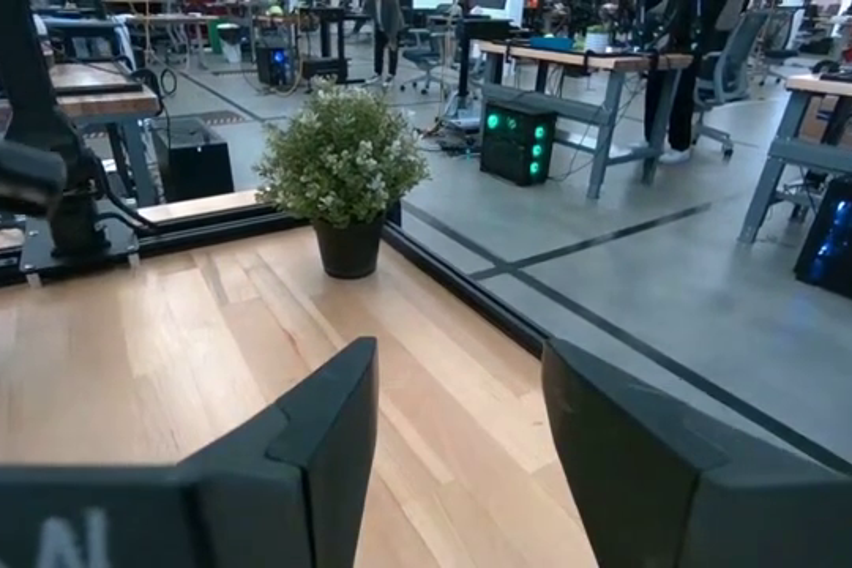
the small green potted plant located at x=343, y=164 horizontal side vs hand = left
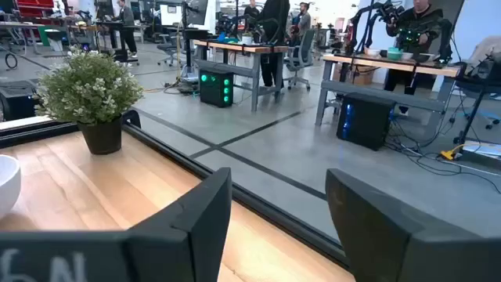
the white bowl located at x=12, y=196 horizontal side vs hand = left
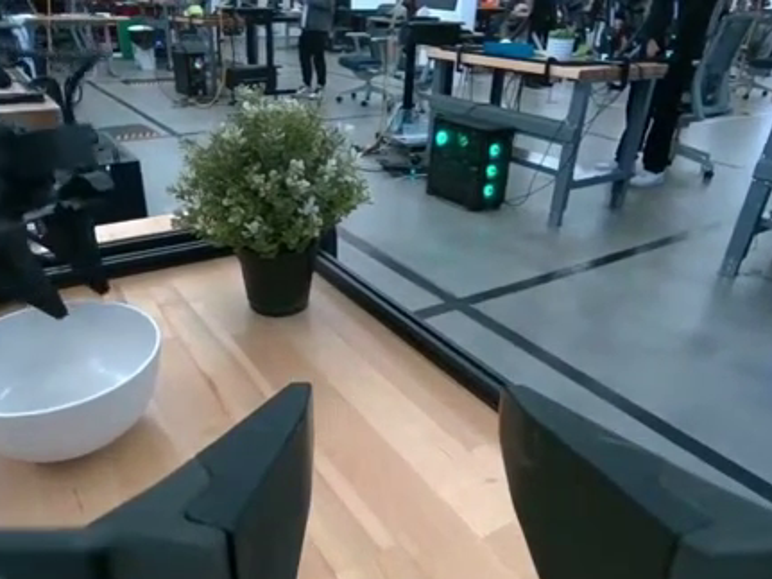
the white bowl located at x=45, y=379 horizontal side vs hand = left
